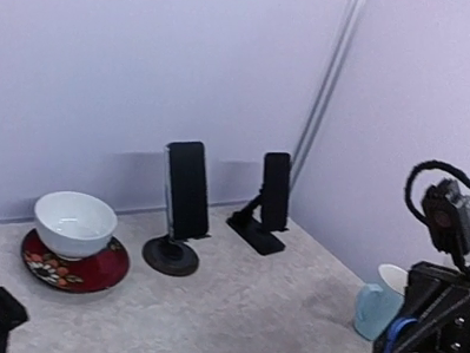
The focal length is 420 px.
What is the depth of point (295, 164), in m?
0.989
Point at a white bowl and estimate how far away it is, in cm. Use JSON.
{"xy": [75, 224], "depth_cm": 61.2}
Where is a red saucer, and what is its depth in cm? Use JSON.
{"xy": [101, 272], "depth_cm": 57.9}
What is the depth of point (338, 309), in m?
0.670
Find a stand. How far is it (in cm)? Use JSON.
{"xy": [172, 257], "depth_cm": 66.1}
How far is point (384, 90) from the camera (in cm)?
79.5
